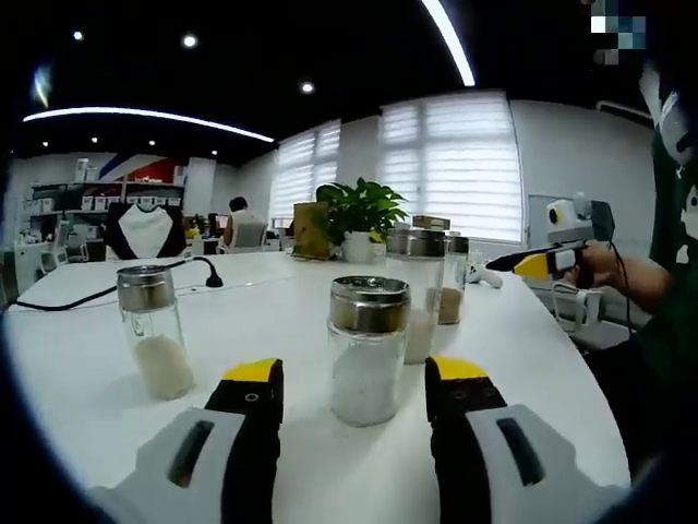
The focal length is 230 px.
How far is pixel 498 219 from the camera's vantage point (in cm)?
195.9

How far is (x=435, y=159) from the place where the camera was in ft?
7.520

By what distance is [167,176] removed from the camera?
10.648ft

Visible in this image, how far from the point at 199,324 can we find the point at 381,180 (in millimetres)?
2717

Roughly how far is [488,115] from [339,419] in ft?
9.354

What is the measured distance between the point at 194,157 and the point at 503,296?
547.8 cm

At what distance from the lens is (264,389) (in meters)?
0.074

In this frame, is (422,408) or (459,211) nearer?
(422,408)

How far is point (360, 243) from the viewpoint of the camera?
907 millimetres

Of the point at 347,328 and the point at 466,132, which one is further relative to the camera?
the point at 466,132

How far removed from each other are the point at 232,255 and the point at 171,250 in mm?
360

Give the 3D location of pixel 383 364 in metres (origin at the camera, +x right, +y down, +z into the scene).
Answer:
(0.013, 0.053, 0.107)

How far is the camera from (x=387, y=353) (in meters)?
0.107

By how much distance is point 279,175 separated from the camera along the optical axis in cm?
388.4

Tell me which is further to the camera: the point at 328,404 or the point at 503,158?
the point at 503,158

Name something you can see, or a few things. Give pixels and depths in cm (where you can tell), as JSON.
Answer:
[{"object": "seasoning bottle", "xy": [369, 349], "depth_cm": 10.4}, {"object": "black cable", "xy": [89, 298]}, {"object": "potted plant", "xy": [360, 217], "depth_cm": 89.6}, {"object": "taller jar", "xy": [419, 288], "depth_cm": 18.2}]

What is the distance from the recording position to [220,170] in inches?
172.62

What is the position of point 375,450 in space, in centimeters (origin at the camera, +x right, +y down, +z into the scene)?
(1.0, 10.4, 9.3)
